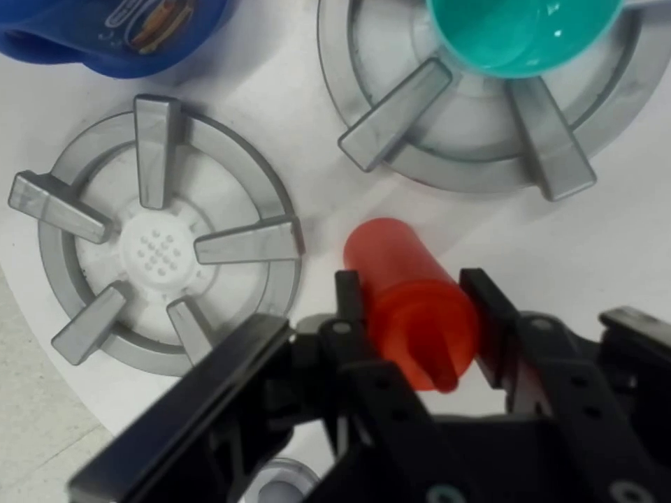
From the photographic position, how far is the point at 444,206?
0.230m

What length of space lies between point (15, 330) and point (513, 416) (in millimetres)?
926

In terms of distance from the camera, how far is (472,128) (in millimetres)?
216

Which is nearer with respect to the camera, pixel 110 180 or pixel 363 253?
pixel 363 253

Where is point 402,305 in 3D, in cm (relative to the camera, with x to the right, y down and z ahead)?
(1.9, 1.5, 14.4)

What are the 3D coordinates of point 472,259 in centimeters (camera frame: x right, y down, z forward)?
(6.2, 0.4, 23.3)

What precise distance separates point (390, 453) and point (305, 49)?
0.618ft

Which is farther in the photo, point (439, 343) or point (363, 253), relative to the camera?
point (363, 253)

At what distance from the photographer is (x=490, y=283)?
0.160 m

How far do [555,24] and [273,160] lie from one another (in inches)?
4.97

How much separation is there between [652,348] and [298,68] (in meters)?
0.173

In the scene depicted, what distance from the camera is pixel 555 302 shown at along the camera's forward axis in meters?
0.232

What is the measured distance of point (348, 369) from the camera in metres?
0.103

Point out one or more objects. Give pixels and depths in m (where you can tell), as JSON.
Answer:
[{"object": "orange bottle", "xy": [422, 318], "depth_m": 0.144}, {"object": "teal cup", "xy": [523, 42]}, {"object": "stove plate", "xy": [248, 242], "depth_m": 0.226}]

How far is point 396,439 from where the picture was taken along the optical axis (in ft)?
0.263

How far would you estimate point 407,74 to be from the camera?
21.5 centimetres

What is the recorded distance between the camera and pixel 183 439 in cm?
8.7

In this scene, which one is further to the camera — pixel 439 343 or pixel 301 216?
pixel 301 216
